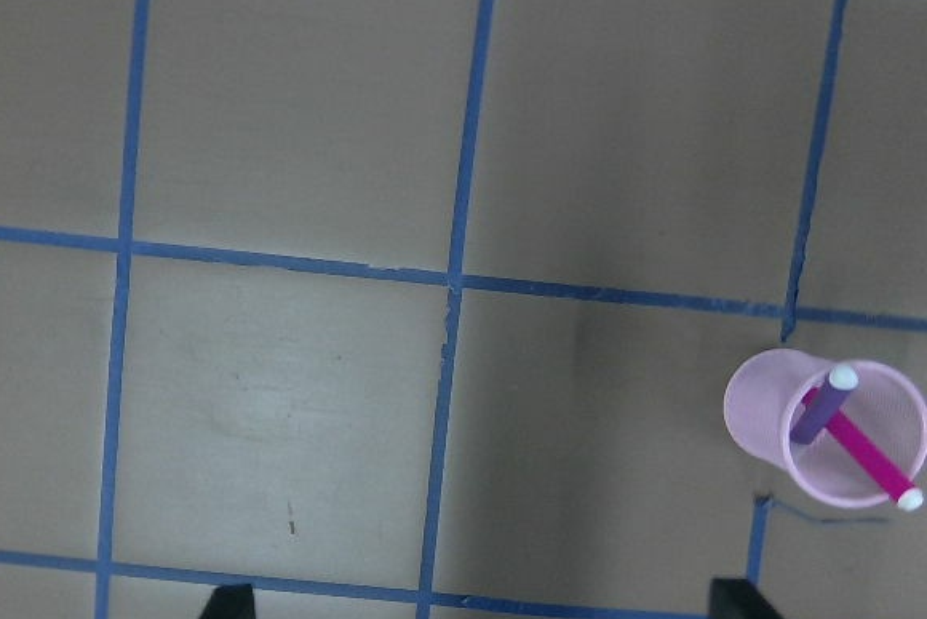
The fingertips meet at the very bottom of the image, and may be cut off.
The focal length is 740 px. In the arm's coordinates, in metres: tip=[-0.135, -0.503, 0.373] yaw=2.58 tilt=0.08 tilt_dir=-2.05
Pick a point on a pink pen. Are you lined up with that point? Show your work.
Pink pen: pixel (883, 471)
Going straight down, the gripper lands at: (445, 390)
Offset right in the picture: about 0.258 m
Offset up in the picture: about -0.042 m
Picture right, in the arm's axes = (cos(yaw), sin(yaw)) = (cos(2.58), sin(2.58)) = (-0.846, 0.533)
Picture up, in the arm's axes = (-sin(yaw), cos(yaw)) = (-0.533, -0.846)
Move = offset right * picture right + offset up * picture up = 0.258 * (-0.846, 0.533) + (-0.042) * (-0.533, -0.846) = (-0.196, 0.173) m
Target = tip + move = (-0.135, -0.503) + (-0.196, 0.173) = (-0.331, -0.330) m
Length of the move = sqrt((-0.196)^2 + 0.173^2) = 0.261 m
Lined up (within 0.02 m)? 0.261 >= 0.02, so no
